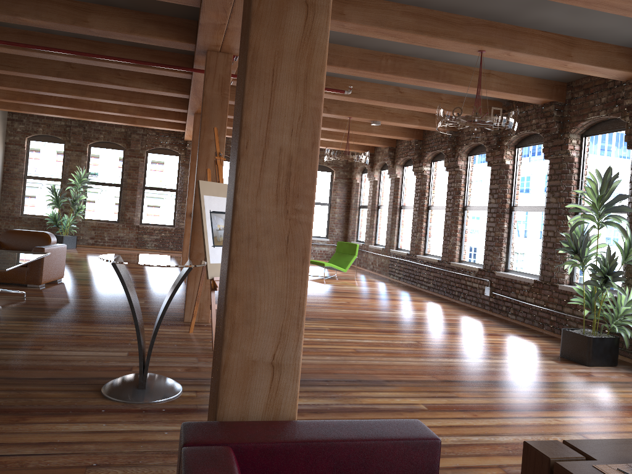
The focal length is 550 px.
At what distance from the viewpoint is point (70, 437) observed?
297cm

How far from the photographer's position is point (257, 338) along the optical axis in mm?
1919

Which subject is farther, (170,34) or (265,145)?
(170,34)

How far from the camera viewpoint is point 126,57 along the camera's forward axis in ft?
24.1

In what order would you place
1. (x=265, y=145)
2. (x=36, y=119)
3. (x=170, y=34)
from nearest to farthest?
(x=265, y=145) < (x=170, y=34) < (x=36, y=119)

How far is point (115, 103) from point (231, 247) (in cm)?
1061

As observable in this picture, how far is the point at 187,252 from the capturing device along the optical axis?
1044cm

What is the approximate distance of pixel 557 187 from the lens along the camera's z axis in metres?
7.44

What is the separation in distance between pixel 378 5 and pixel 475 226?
5.54 m

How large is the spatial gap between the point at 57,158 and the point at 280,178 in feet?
46.8

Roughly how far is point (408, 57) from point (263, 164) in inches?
210

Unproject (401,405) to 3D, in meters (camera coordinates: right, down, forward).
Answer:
(0.62, 1.40, 3.96)

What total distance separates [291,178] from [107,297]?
20.0 ft

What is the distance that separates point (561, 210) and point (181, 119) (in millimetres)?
7881

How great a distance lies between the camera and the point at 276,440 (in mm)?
1722

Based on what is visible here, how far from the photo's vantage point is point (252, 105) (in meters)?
1.91

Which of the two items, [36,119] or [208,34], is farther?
[36,119]

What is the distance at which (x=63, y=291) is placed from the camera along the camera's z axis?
751cm

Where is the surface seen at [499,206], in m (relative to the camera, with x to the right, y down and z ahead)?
(2.94, -0.08, 8.75)

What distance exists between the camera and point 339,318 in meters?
7.18

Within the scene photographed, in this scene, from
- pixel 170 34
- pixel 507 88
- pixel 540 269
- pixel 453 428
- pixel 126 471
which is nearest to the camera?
pixel 126 471

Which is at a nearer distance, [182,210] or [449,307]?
[449,307]

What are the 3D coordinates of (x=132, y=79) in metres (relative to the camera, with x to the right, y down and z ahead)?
(-2.94, -2.11, 8.76)
